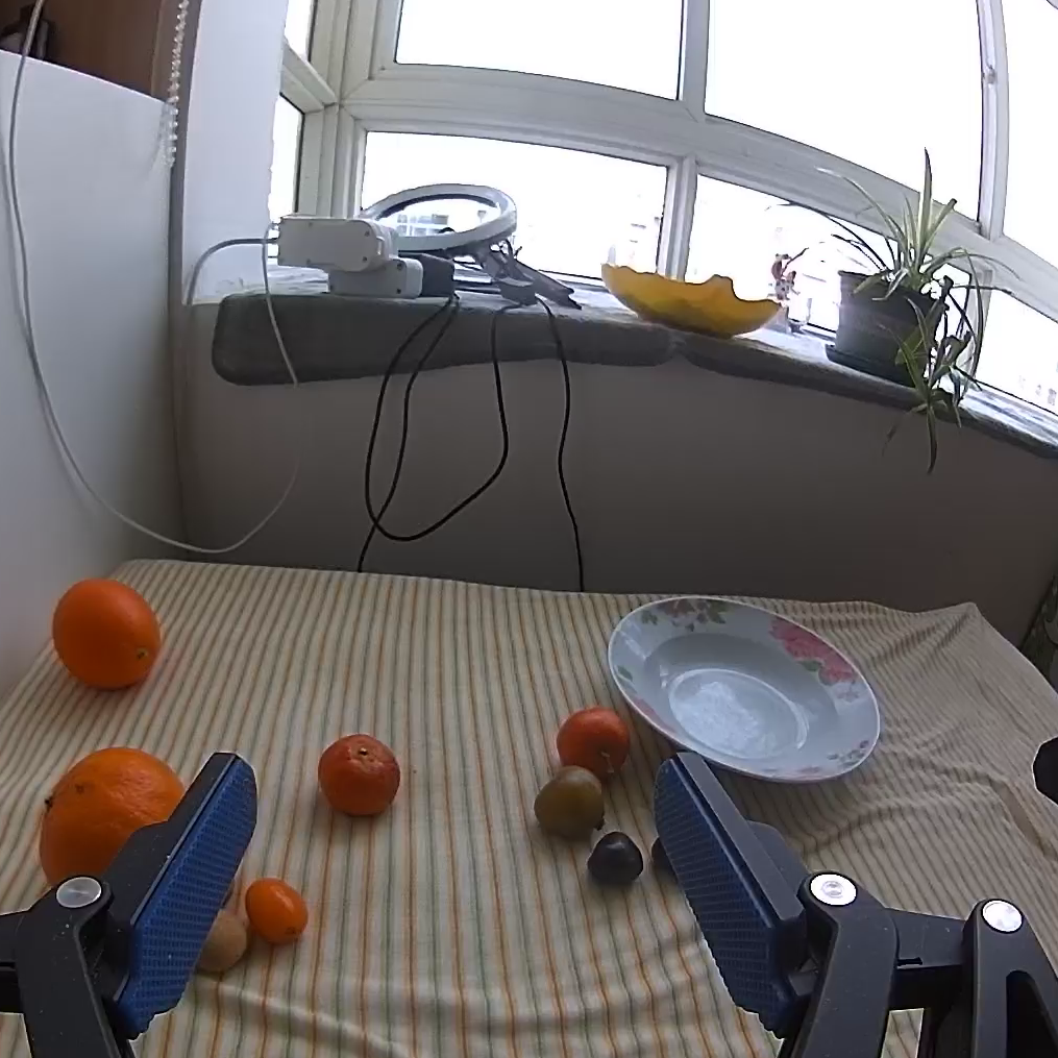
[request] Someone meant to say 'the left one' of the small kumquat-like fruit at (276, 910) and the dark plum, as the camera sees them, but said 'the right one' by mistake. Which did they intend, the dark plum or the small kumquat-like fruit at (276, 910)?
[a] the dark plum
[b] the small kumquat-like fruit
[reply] [b]
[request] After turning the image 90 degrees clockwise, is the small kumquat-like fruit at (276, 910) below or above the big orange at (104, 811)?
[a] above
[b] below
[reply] [b]
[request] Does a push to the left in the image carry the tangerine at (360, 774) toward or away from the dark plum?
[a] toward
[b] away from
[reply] [b]
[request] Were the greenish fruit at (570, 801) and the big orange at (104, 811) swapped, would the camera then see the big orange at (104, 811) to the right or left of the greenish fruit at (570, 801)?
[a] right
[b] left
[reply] [a]
